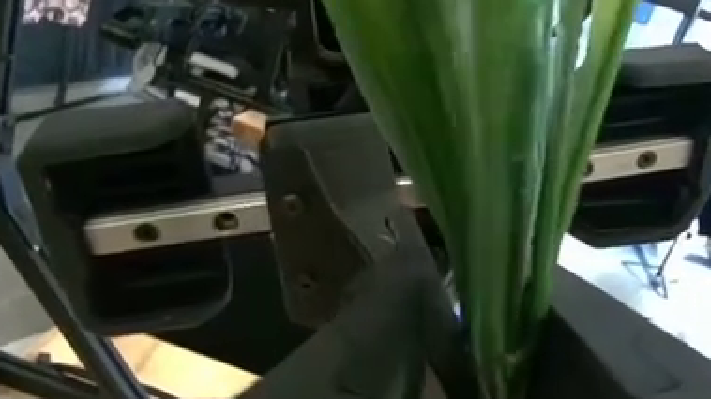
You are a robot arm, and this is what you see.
Prompt: Taking 10 centimeters as the threshold, is the spot at <196, 197> beyond it from the camera?
a) No b) Yes
Response: b) Yes

Prompt: So how far is the spot at <665, 231> from the spot at <40, 377>?
a) 62.3 centimeters b) 19.6 centimeters c) 34.9 centimeters d) 111.2 centimeters
Response: a) 62.3 centimeters

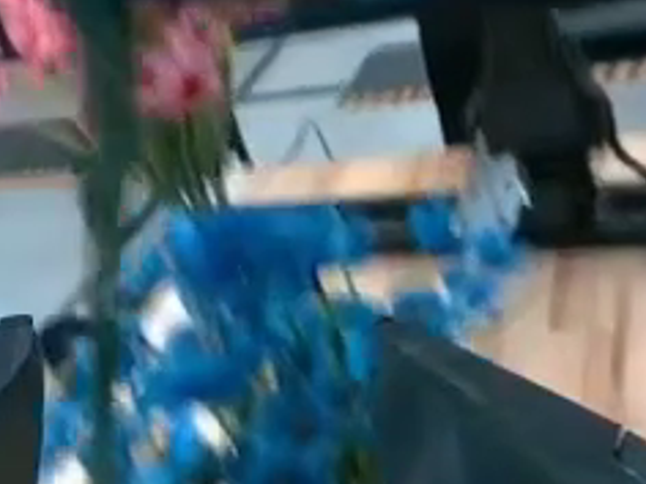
Prompt: Taking 14 centimeters as the threshold, is the blue flowers at <299, 359> beyond it from the camera?
a) No b) Yes
Response: b) Yes

Prompt: So how far is the spot at <554, 127> from the blue flowers at <299, 359>?
a) 48.5 centimeters b) 89.9 centimeters
Response: a) 48.5 centimeters

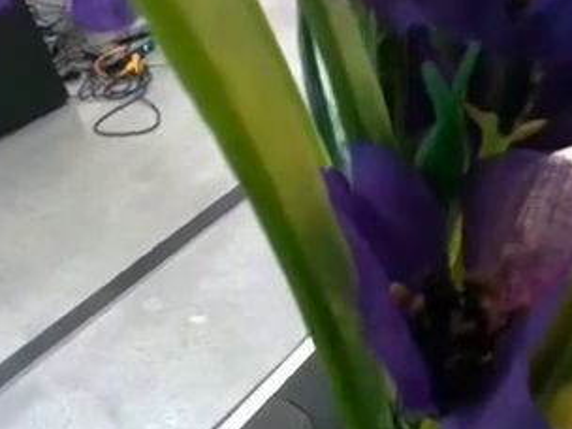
Prompt: Taking 90 centimeters as the threshold, is the spot at <217, 258> beyond it from the camera?
a) No b) Yes
Response: b) Yes

Prompt: So how far is the spot at <15, 298> from the spot at <113, 260>?
a) 187.7 centimeters b) 101.1 centimeters c) 29.4 centimeters d) 54.5 centimeters
Response: c) 29.4 centimeters

